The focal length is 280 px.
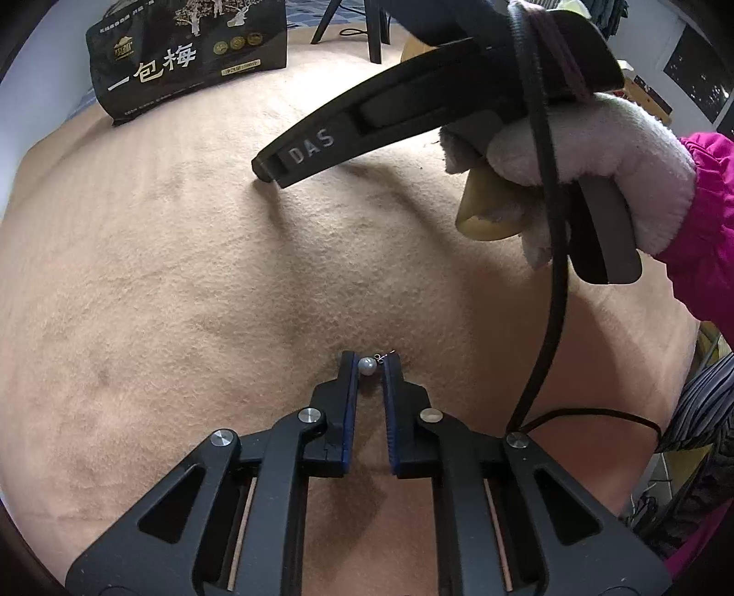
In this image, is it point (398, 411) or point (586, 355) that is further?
point (586, 355)

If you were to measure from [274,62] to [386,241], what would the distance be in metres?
0.282

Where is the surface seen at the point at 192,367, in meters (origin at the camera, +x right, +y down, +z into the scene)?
(-0.081, 0.036, 0.109)

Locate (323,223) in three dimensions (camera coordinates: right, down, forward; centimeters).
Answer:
(-2.4, -3.6, 14.8)

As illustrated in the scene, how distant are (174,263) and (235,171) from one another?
0.073m

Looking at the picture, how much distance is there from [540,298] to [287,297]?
14.1 cm

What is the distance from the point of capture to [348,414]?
83mm

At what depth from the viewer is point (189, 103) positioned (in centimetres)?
20.2

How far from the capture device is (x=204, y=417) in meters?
0.101

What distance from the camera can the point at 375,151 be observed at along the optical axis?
18.0 cm

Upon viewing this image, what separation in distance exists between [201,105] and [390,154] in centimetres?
20.2

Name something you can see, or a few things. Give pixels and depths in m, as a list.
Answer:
- pearl earring (367,366): 0.116 m

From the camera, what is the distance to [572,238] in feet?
0.338

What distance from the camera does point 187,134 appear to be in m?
0.177

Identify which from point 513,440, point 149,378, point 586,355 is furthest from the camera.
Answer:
point 586,355

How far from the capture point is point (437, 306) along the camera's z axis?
0.449 feet

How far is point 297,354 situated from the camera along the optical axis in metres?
0.119
